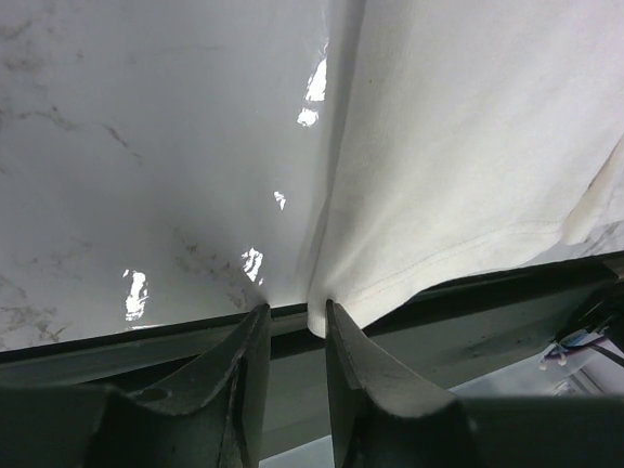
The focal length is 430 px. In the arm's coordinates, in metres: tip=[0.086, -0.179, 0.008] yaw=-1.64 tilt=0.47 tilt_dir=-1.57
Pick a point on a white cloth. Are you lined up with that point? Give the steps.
White cloth: pixel (491, 135)
Where the gripper would land: (287, 303)
Offset right in the image ~ 0.070 m
Offset up in the image ~ 0.051 m
Image right, in the arm's axes = (cos(yaw), sin(yaw)) = (cos(-1.64), sin(-1.64)) = (-0.069, -0.998)
Image up, in the arm's axes = (-sin(yaw), cos(yaw)) = (0.998, -0.069)
Move = offset right * image right + offset up * image up = 0.070 * (-0.069, -0.998) + 0.051 * (0.998, -0.069) = (0.046, -0.073) m
Target = tip + move = (0.086, -0.179) + (0.046, -0.073) = (0.132, -0.252) m
Distance to move = sqrt(0.046**2 + (-0.073)**2) = 0.086 m
Lined up (within 0.02 m)? 0.086 >= 0.02, so no
